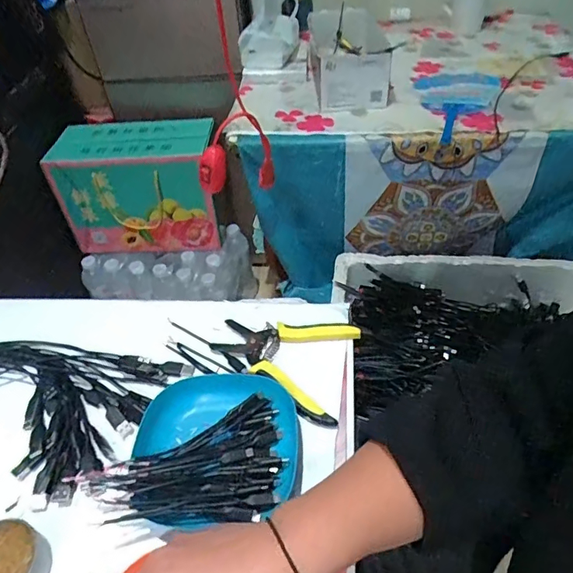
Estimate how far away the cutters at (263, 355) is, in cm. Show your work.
Edges: (225, 321), (337, 424)
True size ≈ 15.9 cm
Size in pixels = √((337 - 225)² + (424 - 321)²) = 152 px
Focal length ≈ 480 px
Distance = focal length · true size / size in pixels = 480 · 15.9 / 152 = 50.2 cm
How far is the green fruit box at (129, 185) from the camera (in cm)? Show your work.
Edges: (53, 194), (210, 194)
True size ≈ 34.3 cm
Size in pixels = 210 - 53 = 157 px
Distance = focal length · true size / size in pixels = 480 · 34.3 / 157 = 104.9 cm
